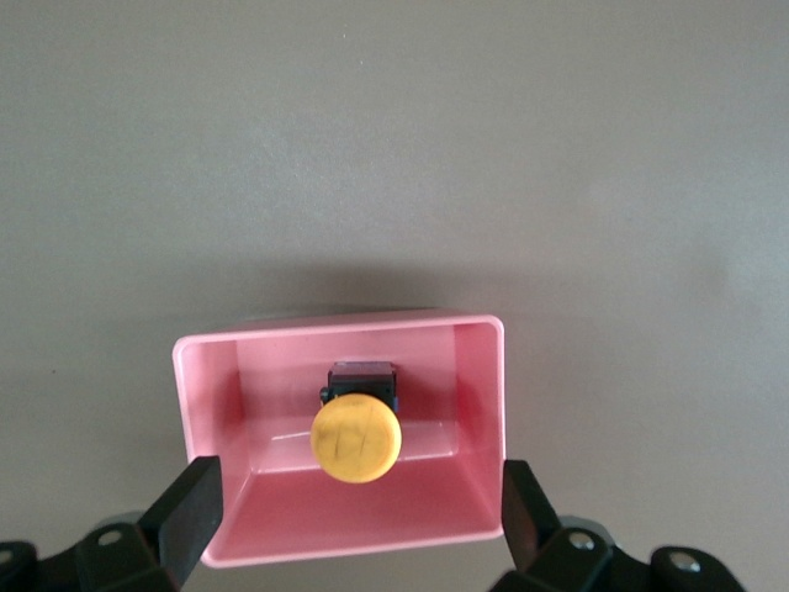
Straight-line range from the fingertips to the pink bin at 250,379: 135 millimetres.
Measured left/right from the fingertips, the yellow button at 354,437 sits 7 millimetres to the left.
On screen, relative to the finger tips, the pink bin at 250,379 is higher.
